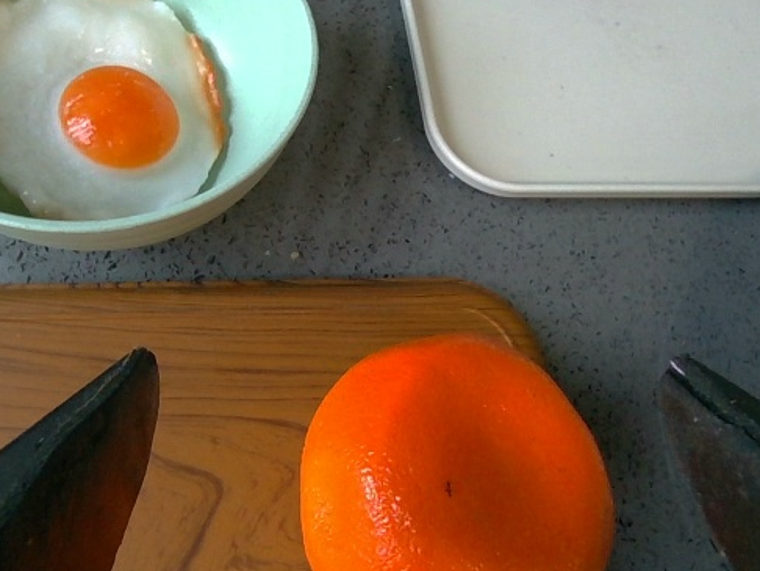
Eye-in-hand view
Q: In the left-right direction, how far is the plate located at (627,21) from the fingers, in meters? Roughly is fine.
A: About 0.13 meters to the right.
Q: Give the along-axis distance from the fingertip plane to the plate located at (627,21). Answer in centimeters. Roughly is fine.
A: Around 24 centimeters to go.
